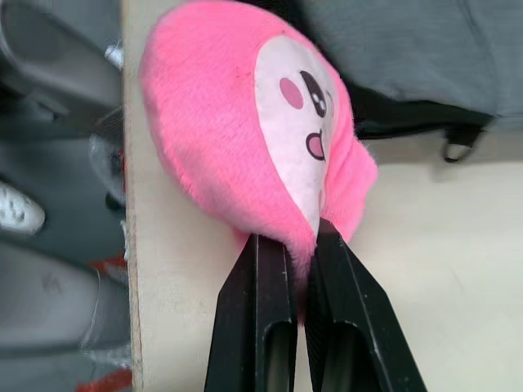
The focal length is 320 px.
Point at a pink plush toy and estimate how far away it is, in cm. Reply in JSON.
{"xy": [249, 112], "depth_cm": 8.0}
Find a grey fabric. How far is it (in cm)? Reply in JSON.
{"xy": [451, 52], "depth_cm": 15.6}
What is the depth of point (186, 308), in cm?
13.1
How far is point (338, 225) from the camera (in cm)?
11.6
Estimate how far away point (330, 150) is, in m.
0.105
